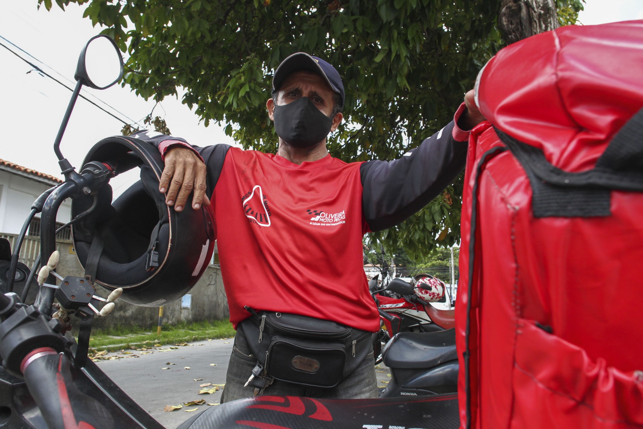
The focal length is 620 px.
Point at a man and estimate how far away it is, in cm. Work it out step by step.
Position in the image: (306, 217)
Edge pixels: (252, 395), (337, 73)
Span in pixels = sqrt((337 - 252)^2 + (395 - 73)^2) = 333 px
Real span: about 84.3 cm
Distance from the camera = focal length * real span / span in pixels = 620 * 84.3 / 333 = 157.0 cm
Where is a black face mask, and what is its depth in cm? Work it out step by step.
Position in the image: (301, 123)
Edge pixels: (273, 116), (330, 130)
Span in pixels = sqrt((330 - 273)^2 + (130 - 116)^2) = 59 px
Real span: about 16.4 cm
Distance from the camera = focal length * real span / span in pixels = 620 * 16.4 / 59 = 172.3 cm
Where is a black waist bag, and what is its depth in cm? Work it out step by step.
Position in the image: (305, 347)
Edge pixels: (245, 337), (364, 357)
Span in pixels = sqrt((364 - 245)^2 + (357 - 337)^2) = 121 px
Real span: about 28.2 cm
Distance from the camera = focal length * real span / span in pixels = 620 * 28.2 / 121 = 144.5 cm
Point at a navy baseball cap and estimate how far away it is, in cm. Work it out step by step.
Position in the image: (310, 66)
Edge pixels: (277, 67), (341, 78)
Span in pixels = sqrt((341 - 277)^2 + (78 - 67)^2) = 65 px
Real span: about 17.9 cm
Distance from the camera = focal length * real span / span in pixels = 620 * 17.9 / 65 = 170.7 cm
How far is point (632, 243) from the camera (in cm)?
81.6
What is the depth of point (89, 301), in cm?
112.7
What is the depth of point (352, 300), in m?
1.527
